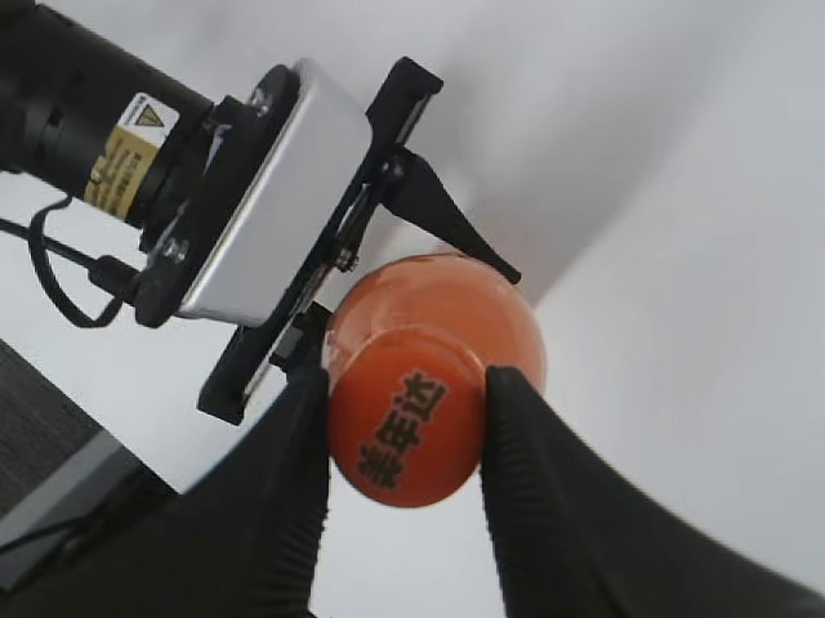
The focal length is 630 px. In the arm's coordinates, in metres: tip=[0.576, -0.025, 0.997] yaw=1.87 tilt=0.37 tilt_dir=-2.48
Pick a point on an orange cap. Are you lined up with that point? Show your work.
Orange cap: at (406, 431)
Going straight down, the gripper lands at: (409, 418)
Offset right in the image ≈ 0.001 m
Offset up in the image ≈ 0.001 m
Image right, in the arm's axes = (cos(yaw), sin(yaw)) = (cos(1.87), sin(1.87)) = (-0.295, 0.956)
Image up, in the arm's axes = (-sin(yaw), cos(yaw)) = (-0.956, -0.295)
Move = offset right × image right + offset up × image up = 0.001 × (-0.295, 0.956) + 0.001 × (-0.956, -0.295) = (-0.001, 0.001) m
Goal = tip + move = (0.576, -0.025) + (-0.001, 0.001) = (0.575, -0.024) m
Length of the move = √((-0.001)² + 0.001²) = 0.001 m
Lined up (within 0.02 m)? 0.001 < 0.02, so yes
